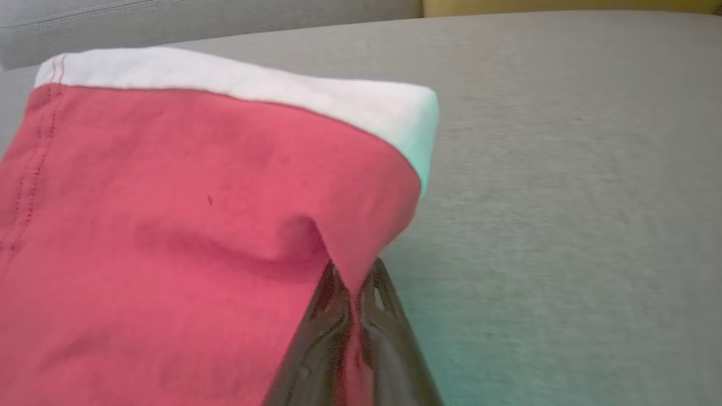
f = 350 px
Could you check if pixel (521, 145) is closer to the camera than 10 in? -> Yes.
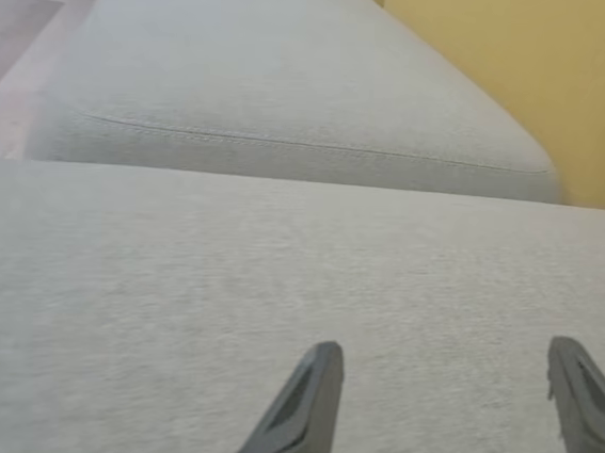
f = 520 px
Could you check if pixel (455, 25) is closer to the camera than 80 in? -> Yes.
